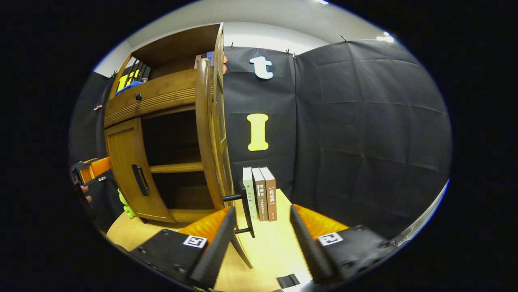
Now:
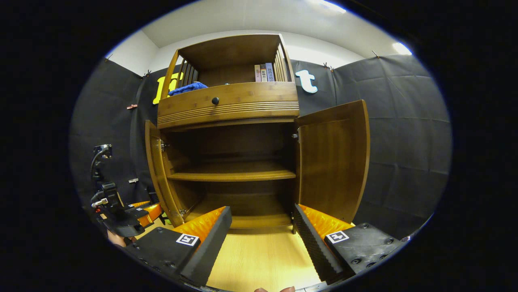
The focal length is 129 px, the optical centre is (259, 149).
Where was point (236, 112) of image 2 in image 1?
[154, 104]
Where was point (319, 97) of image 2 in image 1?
[275, 83]
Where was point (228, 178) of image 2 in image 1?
[155, 171]
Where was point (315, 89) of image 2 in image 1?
[270, 75]
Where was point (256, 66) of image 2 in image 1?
[198, 56]
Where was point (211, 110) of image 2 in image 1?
[137, 105]
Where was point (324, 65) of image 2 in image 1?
[287, 51]
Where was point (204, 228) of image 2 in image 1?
on the gripper
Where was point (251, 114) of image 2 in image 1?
[165, 105]
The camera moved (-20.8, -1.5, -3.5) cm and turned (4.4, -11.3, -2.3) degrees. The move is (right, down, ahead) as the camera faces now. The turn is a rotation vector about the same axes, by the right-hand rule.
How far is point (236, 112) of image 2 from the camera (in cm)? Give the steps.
In image 1: (154, 104)
Lens distortion: too large to triangulate
Depth ≈ 42.3 cm
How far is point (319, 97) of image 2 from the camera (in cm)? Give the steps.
In image 1: (275, 83)
Lens distortion: too large to triangulate
Depth ≈ 107.1 cm
